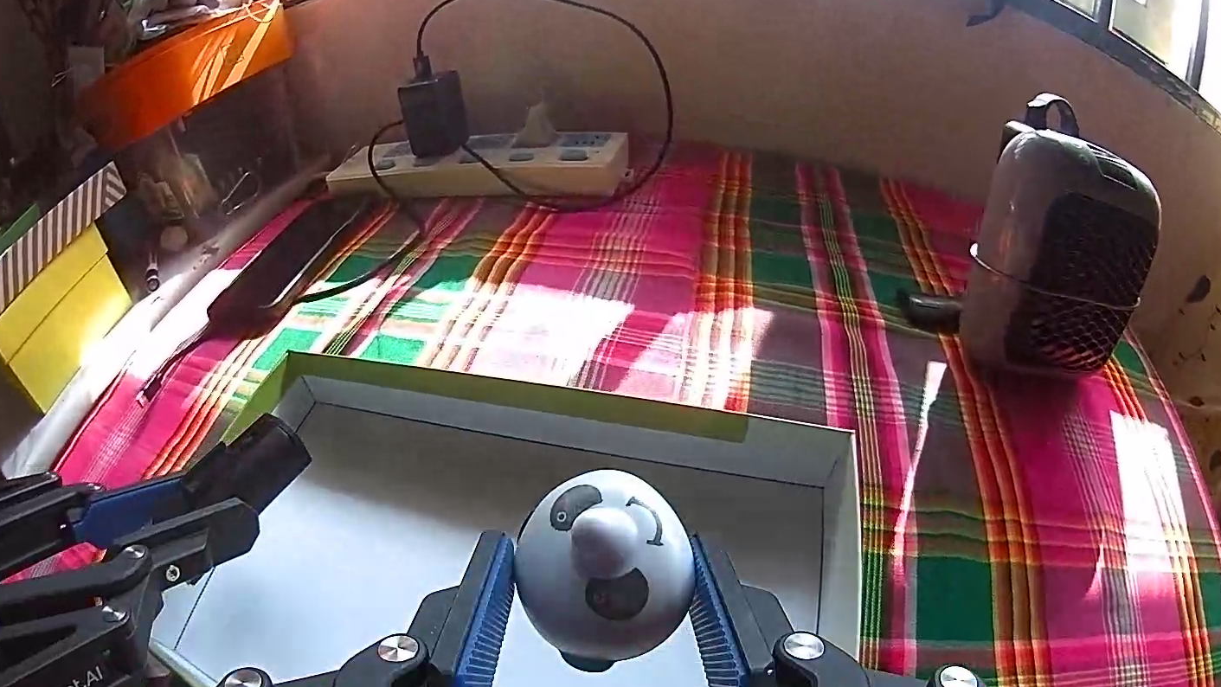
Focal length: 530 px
For the white round gadget seen at 604,552, the width is 3.9 centimeters.
Seen from the camera, the white round gadget seen at 604,552 lies at a depth of 10.4 centimeters.
The orange box seen at 205,60 sits 30.0 centimeters from the camera.
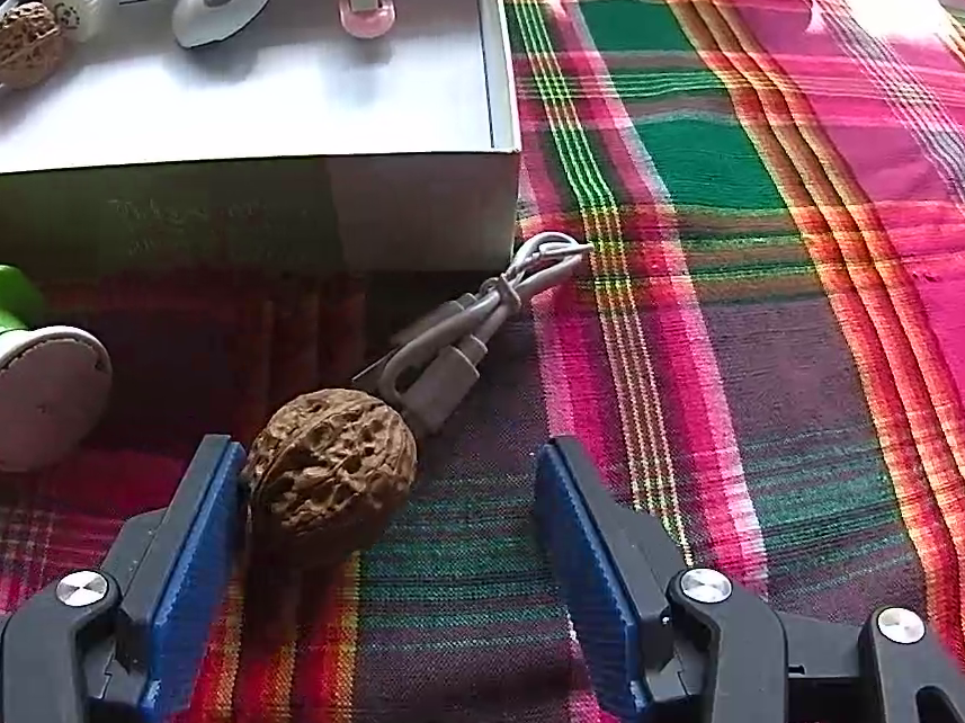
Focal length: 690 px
For the brown wrinkled walnut seen at 330,466, the width is 2.8 centimeters.
Seen from the camera, the brown wrinkled walnut seen at 330,466 lies at a depth of 10.8 centimeters.
The woven pink-green plaid cloth seen at 881,329 sits 13.8 centimeters from the camera.
